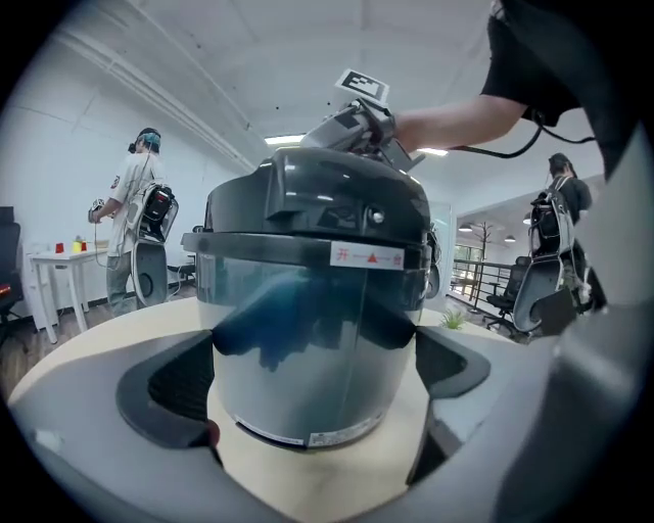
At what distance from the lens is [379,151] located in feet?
0.546

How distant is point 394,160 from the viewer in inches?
6.74

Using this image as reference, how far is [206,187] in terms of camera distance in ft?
8.605

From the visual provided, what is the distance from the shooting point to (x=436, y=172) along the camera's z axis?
10.618ft

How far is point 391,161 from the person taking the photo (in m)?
0.171

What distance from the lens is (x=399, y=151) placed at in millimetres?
168

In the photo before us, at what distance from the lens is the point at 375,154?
0.556 ft

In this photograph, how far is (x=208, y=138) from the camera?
6.449 feet

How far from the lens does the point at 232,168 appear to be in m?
3.259
